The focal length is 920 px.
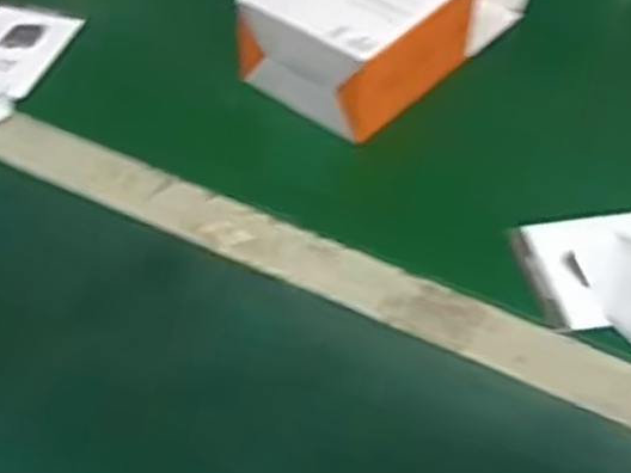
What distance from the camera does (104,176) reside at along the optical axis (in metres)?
0.542

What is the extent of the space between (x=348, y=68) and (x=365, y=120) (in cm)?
3.8

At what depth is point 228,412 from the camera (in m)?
0.438

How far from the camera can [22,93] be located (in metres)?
0.609

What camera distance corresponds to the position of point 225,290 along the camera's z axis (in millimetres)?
482

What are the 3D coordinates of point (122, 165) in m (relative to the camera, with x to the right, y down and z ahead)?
(-0.117, -0.043, 0.549)

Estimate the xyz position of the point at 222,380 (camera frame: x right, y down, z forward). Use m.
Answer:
(-0.046, 0.070, 0.447)

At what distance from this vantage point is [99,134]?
2.295 feet

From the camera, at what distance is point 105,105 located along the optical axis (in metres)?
0.695

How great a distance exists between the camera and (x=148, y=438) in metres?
0.428

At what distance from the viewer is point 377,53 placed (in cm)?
53.1

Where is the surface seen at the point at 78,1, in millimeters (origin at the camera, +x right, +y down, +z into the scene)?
(-179, -177, 681)

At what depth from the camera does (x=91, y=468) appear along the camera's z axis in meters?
0.416
